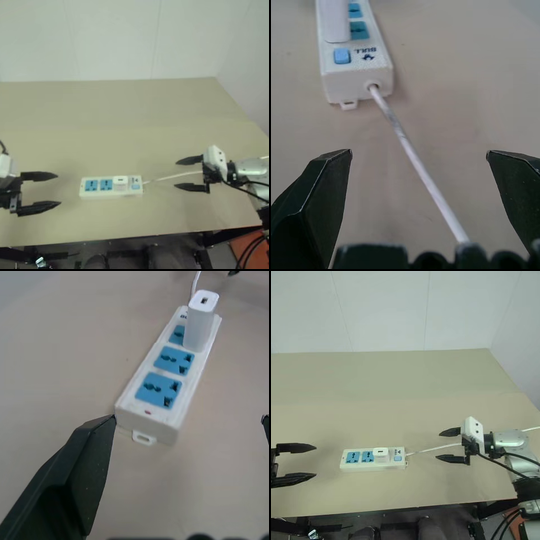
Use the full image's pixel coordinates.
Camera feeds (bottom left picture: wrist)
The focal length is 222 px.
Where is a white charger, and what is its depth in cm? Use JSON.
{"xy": [200, 320], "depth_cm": 19.9}
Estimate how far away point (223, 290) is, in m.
0.36
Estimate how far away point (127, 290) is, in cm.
33.1
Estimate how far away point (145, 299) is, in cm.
32.4
